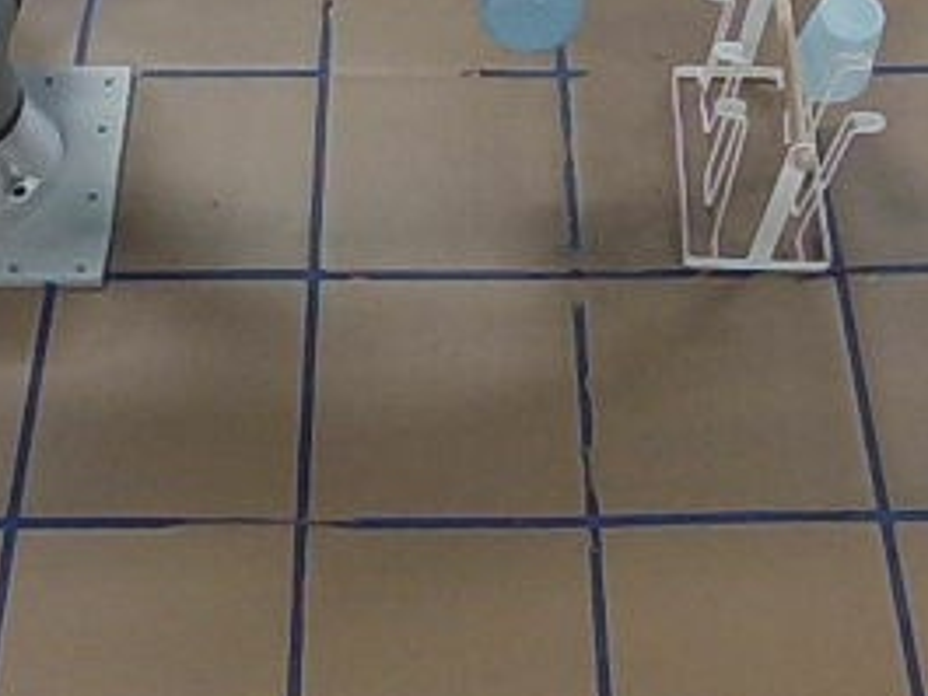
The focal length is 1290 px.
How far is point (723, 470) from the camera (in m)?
1.081
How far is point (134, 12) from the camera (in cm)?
134.1
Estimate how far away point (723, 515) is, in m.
1.061
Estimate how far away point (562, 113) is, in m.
1.269
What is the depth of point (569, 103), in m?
1.274
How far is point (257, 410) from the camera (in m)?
1.113
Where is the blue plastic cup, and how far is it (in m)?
(838, 40), 1.121 m
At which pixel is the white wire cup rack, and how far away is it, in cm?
(751, 173), 121.9 cm
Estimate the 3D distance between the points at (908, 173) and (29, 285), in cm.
82.8
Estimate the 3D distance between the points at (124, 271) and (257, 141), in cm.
18.6
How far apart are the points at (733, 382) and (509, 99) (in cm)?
36.7
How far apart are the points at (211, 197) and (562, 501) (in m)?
0.443
